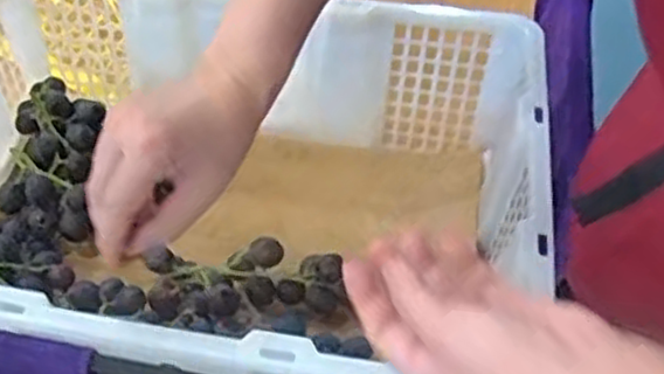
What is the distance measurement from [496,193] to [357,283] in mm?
241

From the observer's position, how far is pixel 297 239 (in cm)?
73.5

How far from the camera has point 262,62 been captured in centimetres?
49.0

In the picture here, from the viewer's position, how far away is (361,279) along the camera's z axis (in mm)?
458

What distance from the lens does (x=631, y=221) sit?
44.9cm

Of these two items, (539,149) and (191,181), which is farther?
(539,149)

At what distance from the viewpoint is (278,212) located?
74.7 centimetres

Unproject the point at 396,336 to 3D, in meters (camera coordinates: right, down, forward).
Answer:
(0.033, 0.077, 0.441)

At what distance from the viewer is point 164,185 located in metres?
0.47

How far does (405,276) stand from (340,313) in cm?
25.3

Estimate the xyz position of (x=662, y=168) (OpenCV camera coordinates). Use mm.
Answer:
(161, -9, 432)

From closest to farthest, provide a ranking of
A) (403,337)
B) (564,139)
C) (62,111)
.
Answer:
(403,337)
(564,139)
(62,111)

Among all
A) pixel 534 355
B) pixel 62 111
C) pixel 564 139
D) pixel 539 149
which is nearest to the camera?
pixel 534 355

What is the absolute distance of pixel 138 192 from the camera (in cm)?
46.3

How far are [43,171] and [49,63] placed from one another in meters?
0.11

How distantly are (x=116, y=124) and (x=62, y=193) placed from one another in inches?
9.77

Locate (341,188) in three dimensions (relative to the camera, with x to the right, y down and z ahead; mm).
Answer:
(8, 2, 771)

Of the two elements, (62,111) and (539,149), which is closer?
(539,149)

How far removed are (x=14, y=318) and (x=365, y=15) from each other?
14.38 inches

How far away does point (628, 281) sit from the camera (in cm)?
45.7

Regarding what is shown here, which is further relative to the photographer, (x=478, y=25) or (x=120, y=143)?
(x=478, y=25)

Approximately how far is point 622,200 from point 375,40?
30.6cm

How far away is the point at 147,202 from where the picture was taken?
0.47m
